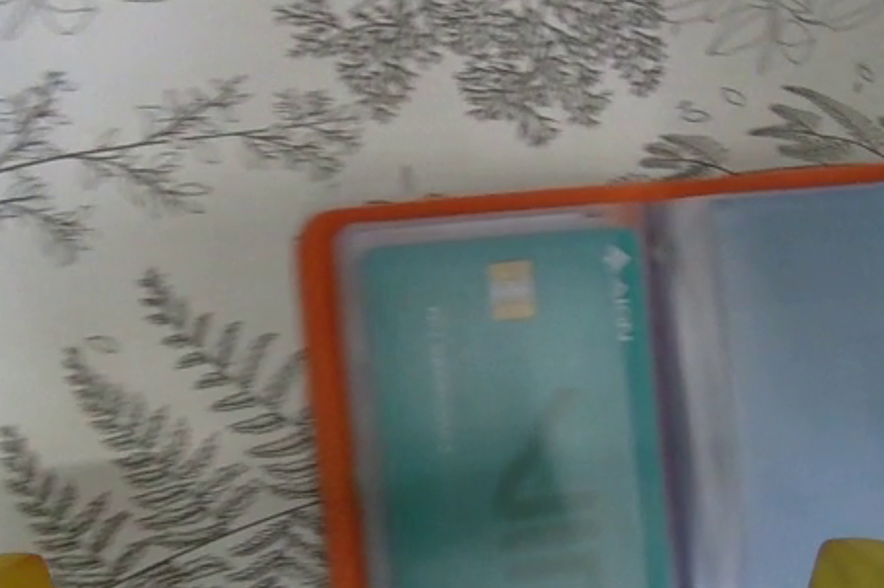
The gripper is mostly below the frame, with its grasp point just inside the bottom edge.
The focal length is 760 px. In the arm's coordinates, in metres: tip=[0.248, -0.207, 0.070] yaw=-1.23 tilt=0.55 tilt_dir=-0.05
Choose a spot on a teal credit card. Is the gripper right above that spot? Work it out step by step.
Teal credit card: pixel (496, 462)
Where the gripper would land: (372, 509)
Error right in the picture: about 0.023 m
Error up in the picture: about 0.009 m
Picture right, in the arm's axes = (cos(yaw), sin(yaw)) = (cos(-1.23), sin(-1.23)) = (0.334, -0.942)
Picture up, in the arm's axes = (-sin(yaw), cos(yaw)) = (0.942, 0.334)
Move = error right * picture right + error up * picture up = 0.023 * (0.334, -0.942) + 0.009 * (0.942, 0.334) = (0.016, -0.019) m
Target = tip + move = (0.248, -0.207) + (0.016, -0.019) = (0.264, -0.226) m
Length of the move = sqrt(0.016^2 + (-0.019)^2) = 0.025 m
Lined up (within 0.02 m)? 0.025 >= 0.02, so no
